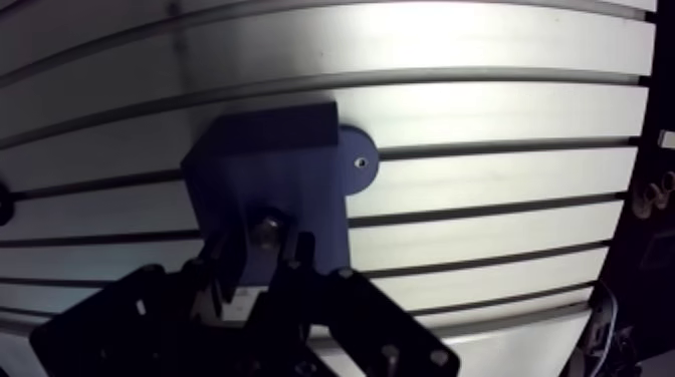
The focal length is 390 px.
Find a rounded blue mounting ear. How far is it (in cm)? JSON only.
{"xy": [360, 156], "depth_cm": 23.3}
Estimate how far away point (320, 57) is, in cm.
21.0
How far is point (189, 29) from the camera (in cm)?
19.9
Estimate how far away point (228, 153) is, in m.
0.17
